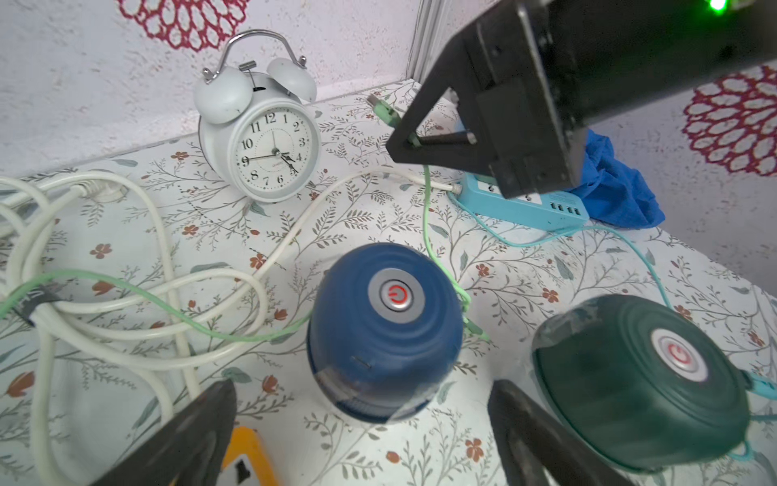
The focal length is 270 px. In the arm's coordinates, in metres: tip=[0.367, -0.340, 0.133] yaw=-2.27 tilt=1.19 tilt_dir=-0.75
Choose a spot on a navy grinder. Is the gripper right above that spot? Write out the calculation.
Navy grinder: at (385, 332)
Going straight down, the gripper lands at: (347, 444)
Offset right in the image ≈ 0.009 m
Offset up in the image ≈ 0.027 m
Image right, in the arm's axes = (cos(yaw), sin(yaw)) = (cos(-2.27), sin(-2.27)) = (-0.644, -0.765)
Image up, in the arm's axes = (-sin(yaw), cos(yaw)) = (0.765, -0.644)
Move = offset right * image right + offset up * image up = 0.009 * (-0.644, -0.765) + 0.027 * (0.765, -0.644) = (0.015, -0.024) m
Goal = tip + move = (0.367, -0.340) + (0.015, -0.024) = (0.382, -0.364) m
Length of the move = sqrt(0.015^2 + (-0.024)^2) = 0.028 m
Lined up (within 0.02 m)? 0.028 >= 0.02, so no
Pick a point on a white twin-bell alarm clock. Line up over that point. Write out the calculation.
White twin-bell alarm clock: at (260, 139)
Going straight down, the gripper lands at: (347, 444)
Offset right in the image ≈ -0.092 m
Offset up in the image ≈ 0.197 m
Image right, in the arm's axes = (cos(yaw), sin(yaw)) = (cos(-2.27), sin(-2.27)) = (-0.644, -0.765)
Image up, in the arm's axes = (-sin(yaw), cos(yaw)) = (0.765, -0.644)
Move = offset right * image right + offset up * image up = -0.092 * (-0.644, -0.765) + 0.197 * (0.765, -0.644) = (0.210, -0.056) m
Goal = tip + move = (0.367, -0.340) + (0.210, -0.056) = (0.577, -0.396) m
Length of the move = sqrt(0.210^2 + (-0.056)^2) = 0.217 m
Lined up before moving (within 0.02 m)? 0.217 >= 0.02, so no
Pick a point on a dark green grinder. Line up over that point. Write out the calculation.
Dark green grinder: at (638, 391)
Going straight down, the gripper lands at: (347, 444)
Offset right in the image ≈ 0.137 m
Offset up in the image ≈ 0.009 m
Image right, in the arm's axes = (cos(yaw), sin(yaw)) = (cos(-2.27), sin(-2.27)) = (-0.644, -0.765)
Image up, in the arm's axes = (-sin(yaw), cos(yaw)) = (0.765, -0.644)
Move = offset right * image right + offset up * image up = 0.137 * (-0.644, -0.765) + 0.009 * (0.765, -0.644) = (-0.081, -0.111) m
Goal = tip + move = (0.367, -0.340) + (-0.081, -0.111) = (0.286, -0.451) m
Length of the move = sqrt((-0.081)^2 + (-0.111)^2) = 0.137 m
Lined up before moving (within 0.02 m)? 0.137 >= 0.02, so no
